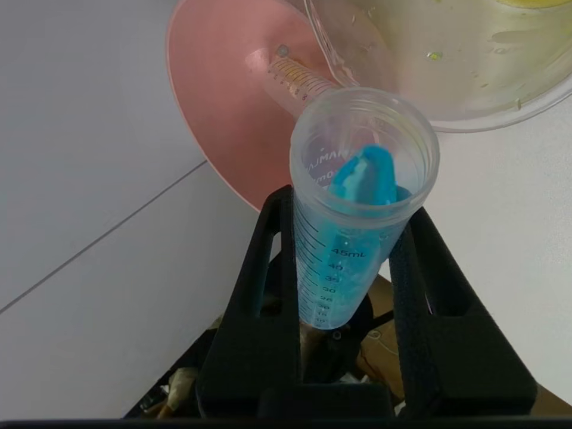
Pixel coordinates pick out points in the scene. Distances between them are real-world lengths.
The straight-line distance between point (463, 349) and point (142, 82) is 309 mm.
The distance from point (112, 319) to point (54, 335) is 69 mm.
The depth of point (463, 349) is 69 mm.
